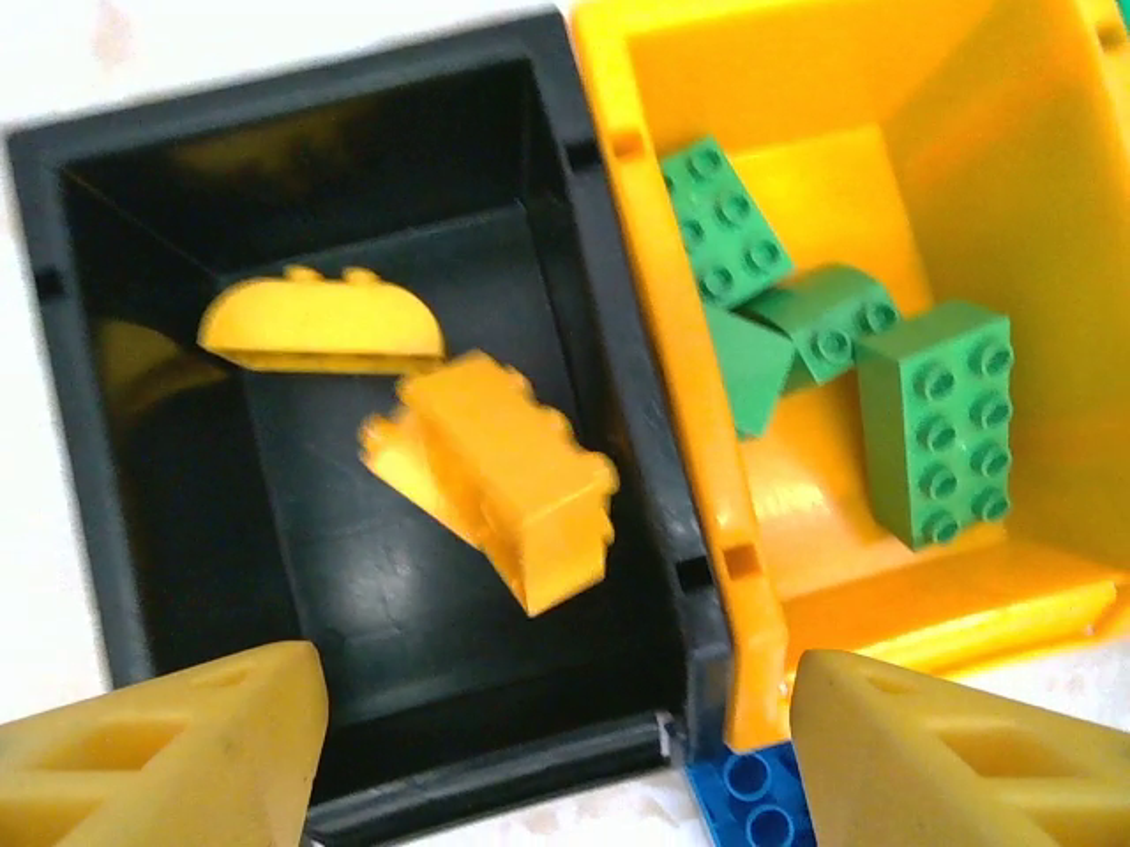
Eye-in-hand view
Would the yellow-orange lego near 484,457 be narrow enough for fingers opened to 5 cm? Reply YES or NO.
YES
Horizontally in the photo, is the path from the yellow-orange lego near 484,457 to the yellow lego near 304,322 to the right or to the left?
left
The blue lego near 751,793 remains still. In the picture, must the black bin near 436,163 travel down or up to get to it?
down
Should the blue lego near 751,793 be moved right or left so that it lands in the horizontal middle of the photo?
left
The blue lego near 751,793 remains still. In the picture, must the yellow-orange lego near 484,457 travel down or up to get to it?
down
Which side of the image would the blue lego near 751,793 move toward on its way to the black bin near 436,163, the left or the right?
left
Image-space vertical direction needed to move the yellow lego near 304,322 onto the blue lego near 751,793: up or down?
down
